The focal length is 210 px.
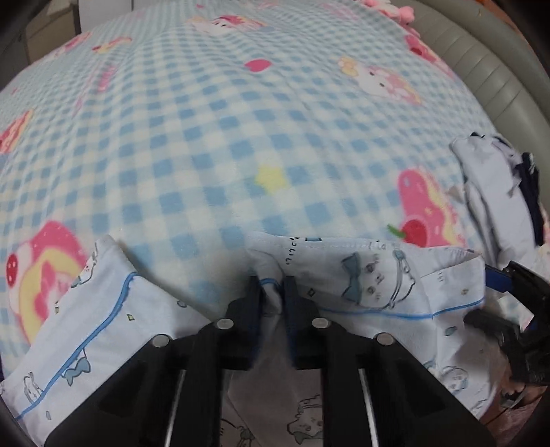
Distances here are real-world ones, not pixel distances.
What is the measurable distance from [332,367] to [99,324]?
117 mm

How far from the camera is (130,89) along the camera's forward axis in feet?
0.532

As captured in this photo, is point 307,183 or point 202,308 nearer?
point 202,308

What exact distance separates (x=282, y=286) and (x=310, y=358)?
4.6 cm

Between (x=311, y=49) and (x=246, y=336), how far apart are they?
39.9 centimetres

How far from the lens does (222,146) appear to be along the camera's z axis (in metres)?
0.144

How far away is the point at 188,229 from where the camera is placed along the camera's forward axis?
117 millimetres

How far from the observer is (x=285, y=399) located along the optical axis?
0.085 m

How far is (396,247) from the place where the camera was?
13.4 cm

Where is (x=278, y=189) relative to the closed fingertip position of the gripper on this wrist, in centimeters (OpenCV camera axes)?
(0.6, -6.0, 0.6)

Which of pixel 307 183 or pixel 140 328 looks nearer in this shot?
pixel 140 328

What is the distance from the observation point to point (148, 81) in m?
0.171

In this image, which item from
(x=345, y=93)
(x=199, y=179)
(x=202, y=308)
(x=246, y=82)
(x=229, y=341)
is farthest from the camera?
(x=345, y=93)

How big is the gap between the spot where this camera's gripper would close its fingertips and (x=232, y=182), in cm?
6.9

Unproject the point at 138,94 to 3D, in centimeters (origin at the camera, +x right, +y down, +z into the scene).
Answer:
(-13.9, -14.3, 15.9)

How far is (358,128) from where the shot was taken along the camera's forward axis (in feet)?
0.617

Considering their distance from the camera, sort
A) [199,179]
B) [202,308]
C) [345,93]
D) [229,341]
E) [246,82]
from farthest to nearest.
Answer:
[345,93]
[246,82]
[199,179]
[202,308]
[229,341]

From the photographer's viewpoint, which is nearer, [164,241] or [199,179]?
[164,241]

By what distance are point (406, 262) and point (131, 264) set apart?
17.7 cm

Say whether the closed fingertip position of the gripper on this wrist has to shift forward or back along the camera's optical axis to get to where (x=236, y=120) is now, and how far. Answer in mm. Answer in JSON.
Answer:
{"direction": "forward", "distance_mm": 26}

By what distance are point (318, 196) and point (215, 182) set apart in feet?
0.228

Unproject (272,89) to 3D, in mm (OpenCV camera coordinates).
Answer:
(3, -142, 184)

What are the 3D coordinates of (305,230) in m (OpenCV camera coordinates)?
(0.021, 0.001, 0.129)

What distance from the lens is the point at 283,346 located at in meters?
0.098

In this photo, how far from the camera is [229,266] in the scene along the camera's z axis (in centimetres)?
11.3

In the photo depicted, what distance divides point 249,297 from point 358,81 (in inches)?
12.93

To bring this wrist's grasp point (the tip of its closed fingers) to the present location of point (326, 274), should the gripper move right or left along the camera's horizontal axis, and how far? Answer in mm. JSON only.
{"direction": "right", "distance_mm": 33}
